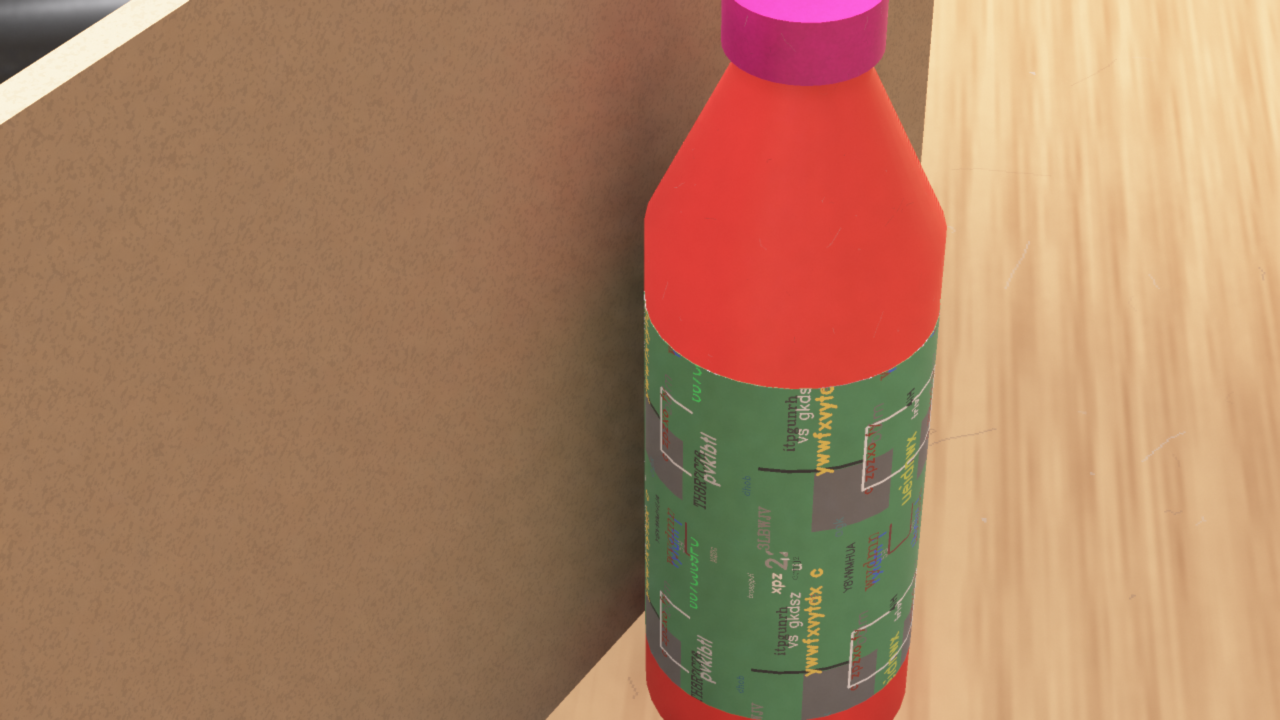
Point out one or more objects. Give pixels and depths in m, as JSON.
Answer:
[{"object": "bottle", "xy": [788, 379], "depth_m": 0.471}]

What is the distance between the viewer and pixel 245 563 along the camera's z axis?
16.69 inches

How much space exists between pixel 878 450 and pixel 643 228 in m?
0.066

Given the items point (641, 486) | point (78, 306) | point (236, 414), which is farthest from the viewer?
point (641, 486)

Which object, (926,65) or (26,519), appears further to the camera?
(926,65)

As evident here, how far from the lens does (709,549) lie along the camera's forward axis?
0.505 metres

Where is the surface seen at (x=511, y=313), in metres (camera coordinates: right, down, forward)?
(-0.024, -0.009, 0.473)

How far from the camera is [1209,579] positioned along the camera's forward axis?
0.583 m

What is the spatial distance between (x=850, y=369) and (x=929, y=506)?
0.457 ft

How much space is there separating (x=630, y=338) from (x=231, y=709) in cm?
12.7

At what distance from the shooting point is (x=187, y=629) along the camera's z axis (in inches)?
16.36

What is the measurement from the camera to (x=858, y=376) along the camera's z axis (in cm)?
47.4

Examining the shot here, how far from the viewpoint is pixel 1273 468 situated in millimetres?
614

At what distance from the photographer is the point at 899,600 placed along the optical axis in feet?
1.719

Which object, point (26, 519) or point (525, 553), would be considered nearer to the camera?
point (26, 519)

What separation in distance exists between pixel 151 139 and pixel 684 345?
14.2cm

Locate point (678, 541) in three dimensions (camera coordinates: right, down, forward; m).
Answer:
(0.008, 0.037, 0.511)

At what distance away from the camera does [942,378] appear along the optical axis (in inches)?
25.25
